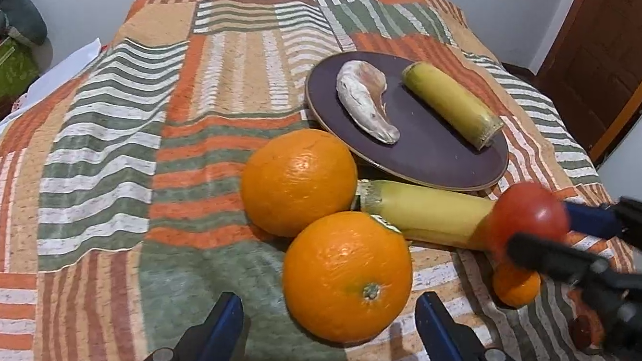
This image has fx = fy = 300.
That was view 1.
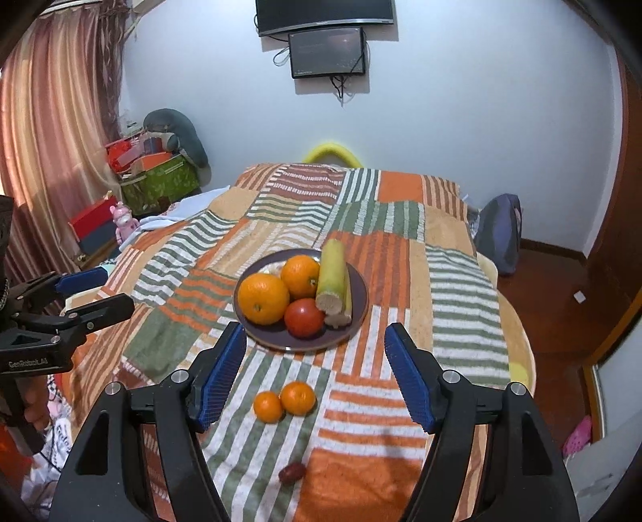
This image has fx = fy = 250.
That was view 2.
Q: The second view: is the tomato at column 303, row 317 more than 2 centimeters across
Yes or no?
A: Yes
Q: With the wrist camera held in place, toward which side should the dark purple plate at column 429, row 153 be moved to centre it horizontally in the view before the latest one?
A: Left
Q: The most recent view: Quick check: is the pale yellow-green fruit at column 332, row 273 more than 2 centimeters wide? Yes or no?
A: Yes
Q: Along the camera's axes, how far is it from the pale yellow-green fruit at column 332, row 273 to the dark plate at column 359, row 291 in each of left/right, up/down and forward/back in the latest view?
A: Right: 4.2 centimeters, down: 2.8 centimeters, forward: 5.3 centimeters
